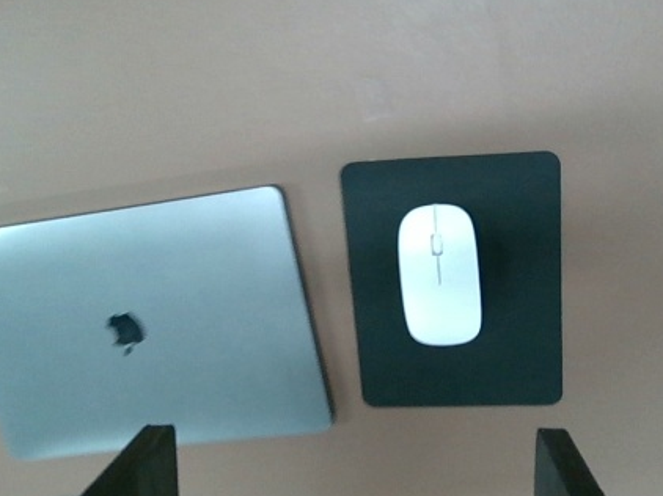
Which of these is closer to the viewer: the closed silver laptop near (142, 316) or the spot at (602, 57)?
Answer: The spot at (602, 57) is nearer.
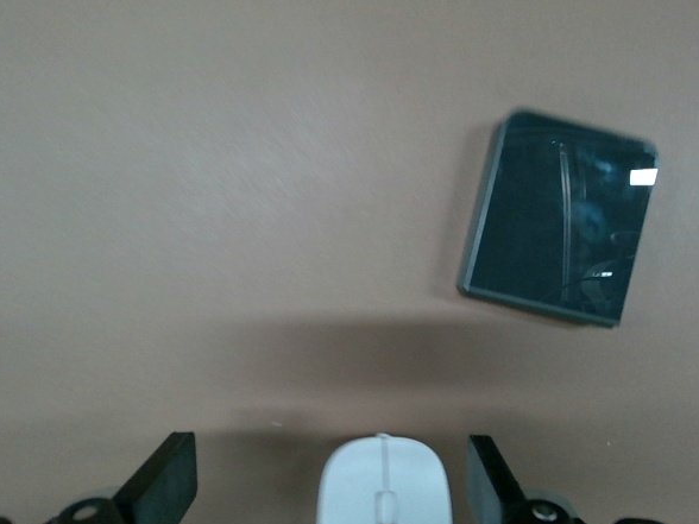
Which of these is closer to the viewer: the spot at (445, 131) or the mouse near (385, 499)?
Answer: The mouse near (385, 499) is nearer.
